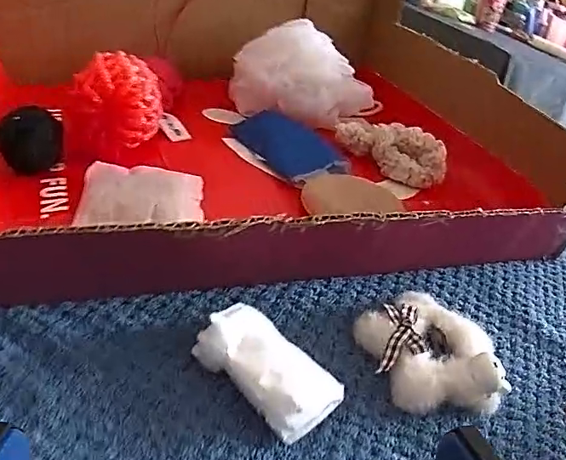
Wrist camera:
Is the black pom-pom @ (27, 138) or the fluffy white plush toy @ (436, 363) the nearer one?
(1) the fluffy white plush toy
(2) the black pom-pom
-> (1) the fluffy white plush toy
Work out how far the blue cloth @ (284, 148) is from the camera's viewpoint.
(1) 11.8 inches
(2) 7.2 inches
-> (1) 11.8 inches
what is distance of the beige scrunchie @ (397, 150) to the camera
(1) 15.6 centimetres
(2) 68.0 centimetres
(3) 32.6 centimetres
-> (3) 32.6 centimetres
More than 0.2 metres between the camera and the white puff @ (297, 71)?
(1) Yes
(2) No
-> (1) Yes
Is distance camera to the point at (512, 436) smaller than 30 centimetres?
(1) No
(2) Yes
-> (2) Yes
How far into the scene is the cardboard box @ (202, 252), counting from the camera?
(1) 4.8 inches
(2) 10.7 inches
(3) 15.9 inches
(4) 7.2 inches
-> (4) 7.2 inches
